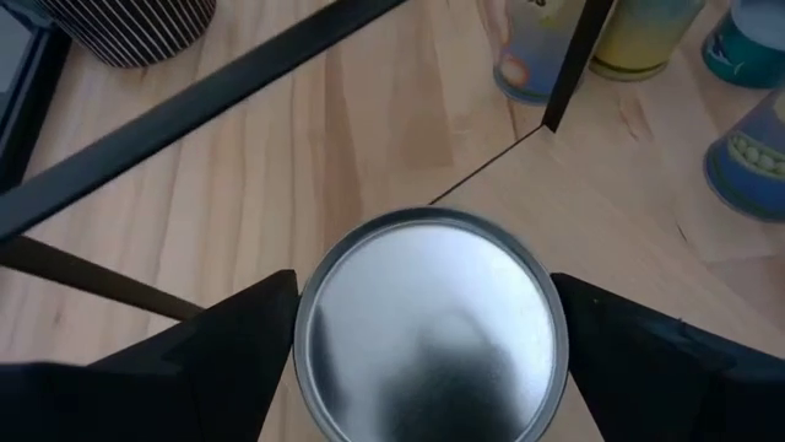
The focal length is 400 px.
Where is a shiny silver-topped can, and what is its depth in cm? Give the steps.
Pixel: (429, 325)
Opposite edges: (294, 324), (566, 324)
Span in pixels = 566 - 294 = 272 px
Actual span ≈ 6.4 cm
Depth = focal length · actual span / span in pixels = 400 · 6.4 / 272 = 9.4 cm
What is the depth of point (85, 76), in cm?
35.4
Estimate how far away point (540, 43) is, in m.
0.246
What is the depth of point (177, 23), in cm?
33.8
